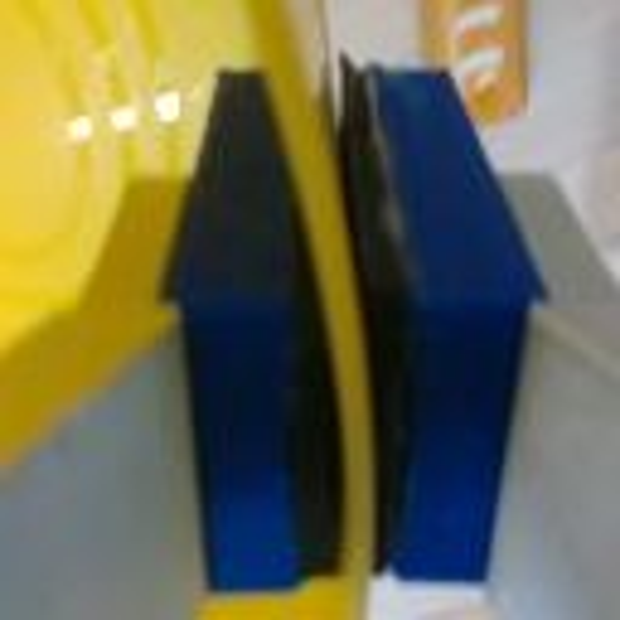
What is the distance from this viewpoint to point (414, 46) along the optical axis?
0.311m

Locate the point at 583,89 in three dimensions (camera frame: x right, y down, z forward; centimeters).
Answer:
(14.3, -8.6, 31.7)

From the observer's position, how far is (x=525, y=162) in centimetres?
33.0

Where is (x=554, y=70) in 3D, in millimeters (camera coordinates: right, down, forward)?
(127, -93, 314)

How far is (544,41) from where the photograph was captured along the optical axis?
31.0 cm

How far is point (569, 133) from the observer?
32.4 centimetres

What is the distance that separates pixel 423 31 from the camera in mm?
304

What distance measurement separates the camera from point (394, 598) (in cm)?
43.6

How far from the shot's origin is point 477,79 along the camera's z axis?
29.6 cm

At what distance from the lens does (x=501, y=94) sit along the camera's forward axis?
0.300 meters

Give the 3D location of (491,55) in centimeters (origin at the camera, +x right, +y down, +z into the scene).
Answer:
(8.8, -9.2, 29.3)

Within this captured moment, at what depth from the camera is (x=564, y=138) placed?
1.067 feet
